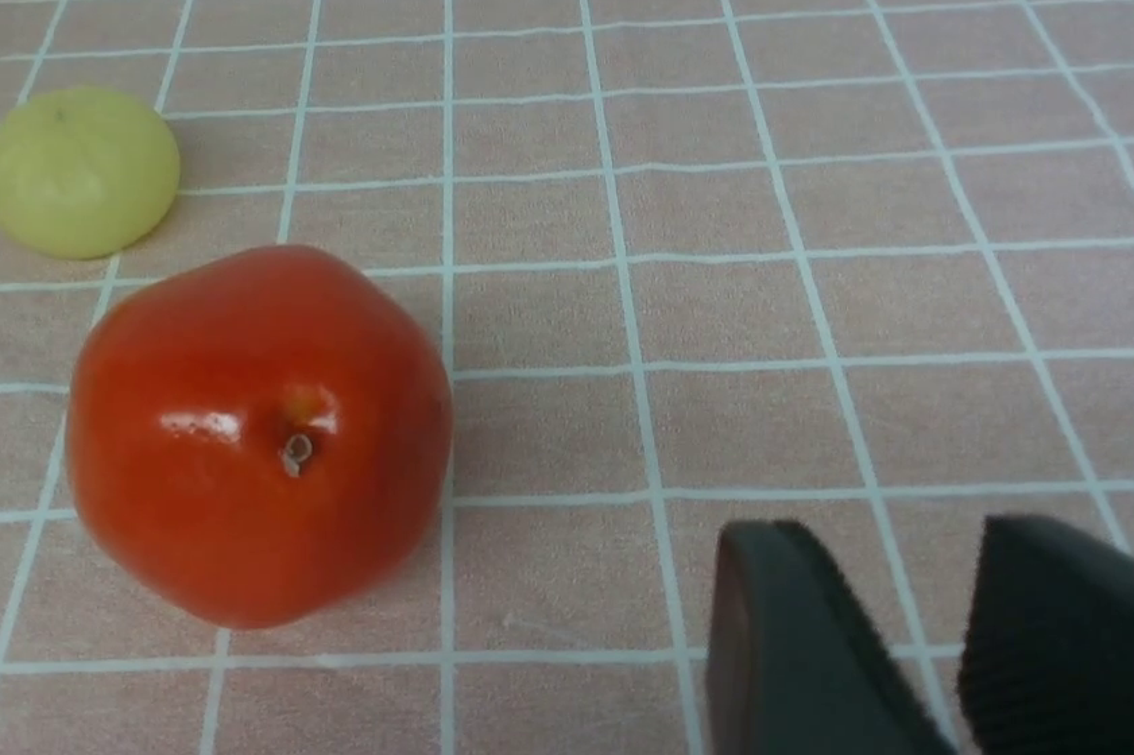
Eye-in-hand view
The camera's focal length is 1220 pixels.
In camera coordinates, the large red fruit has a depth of 9 inches.
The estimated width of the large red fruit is 3 inches.
